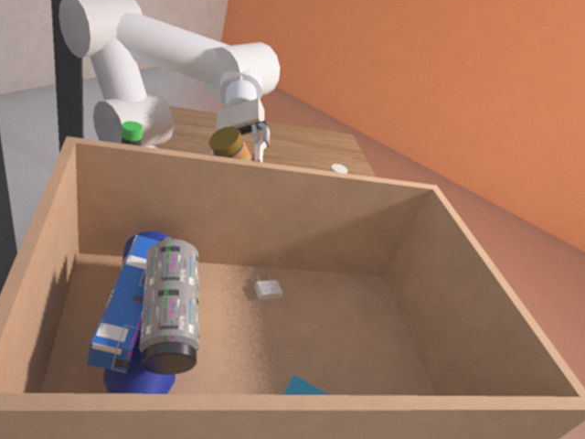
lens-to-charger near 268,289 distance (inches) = 30
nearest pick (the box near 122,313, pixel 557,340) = box near 122,313
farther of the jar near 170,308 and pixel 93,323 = pixel 93,323
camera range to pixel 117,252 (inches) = 29
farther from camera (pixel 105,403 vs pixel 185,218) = pixel 185,218
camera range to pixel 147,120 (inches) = 33
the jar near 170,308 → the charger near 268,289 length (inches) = 11
